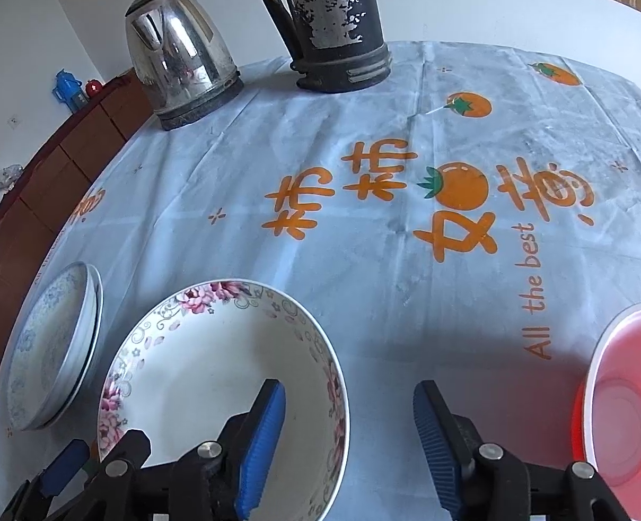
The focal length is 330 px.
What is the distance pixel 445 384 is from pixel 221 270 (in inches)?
7.17

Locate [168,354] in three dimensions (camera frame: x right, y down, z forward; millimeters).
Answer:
(-109, 63, 207)

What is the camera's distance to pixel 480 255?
0.654ft

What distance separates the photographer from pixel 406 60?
421mm

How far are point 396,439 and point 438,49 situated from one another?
1.828 feet

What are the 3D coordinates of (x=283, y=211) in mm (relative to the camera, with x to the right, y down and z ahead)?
(-31, -41, 269)

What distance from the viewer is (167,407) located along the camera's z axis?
0.192m

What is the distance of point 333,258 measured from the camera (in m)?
0.228

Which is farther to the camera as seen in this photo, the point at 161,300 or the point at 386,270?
the point at 161,300

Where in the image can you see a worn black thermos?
(327, 12)

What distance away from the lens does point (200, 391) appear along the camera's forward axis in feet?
0.633

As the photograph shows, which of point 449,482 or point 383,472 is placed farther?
point 383,472

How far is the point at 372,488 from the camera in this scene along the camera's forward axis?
136 mm

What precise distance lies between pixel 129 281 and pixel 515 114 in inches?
17.15

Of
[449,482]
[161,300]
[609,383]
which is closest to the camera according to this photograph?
[449,482]

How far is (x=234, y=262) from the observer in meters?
0.251

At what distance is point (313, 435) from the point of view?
0.502 ft

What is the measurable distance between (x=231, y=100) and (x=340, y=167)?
1.008 ft

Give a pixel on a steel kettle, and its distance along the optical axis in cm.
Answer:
(179, 54), 39.4 cm
